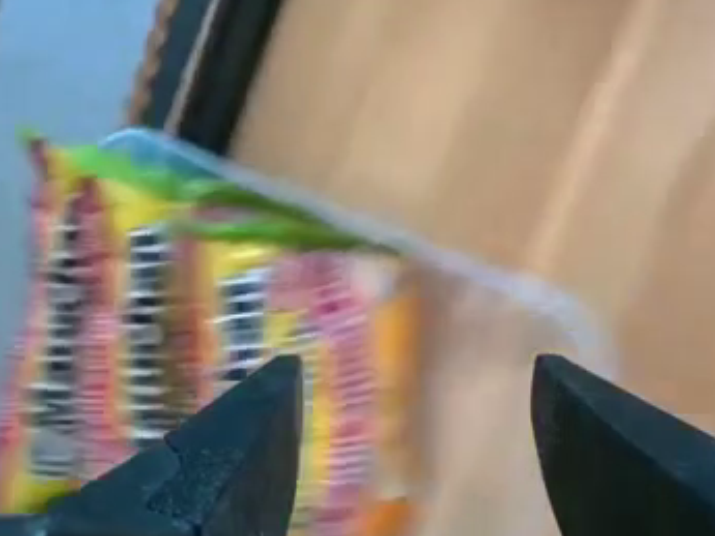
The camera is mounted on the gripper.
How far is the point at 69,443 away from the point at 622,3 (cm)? around 26.5 cm
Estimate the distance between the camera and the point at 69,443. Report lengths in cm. around 24.2 cm
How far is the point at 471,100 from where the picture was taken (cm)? around 27.6 cm
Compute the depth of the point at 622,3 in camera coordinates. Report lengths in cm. around 25.6 cm
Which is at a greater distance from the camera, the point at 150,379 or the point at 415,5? the point at 415,5
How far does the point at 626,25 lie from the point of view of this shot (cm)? around 25.5 cm
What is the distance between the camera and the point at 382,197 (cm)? around 29.0 cm
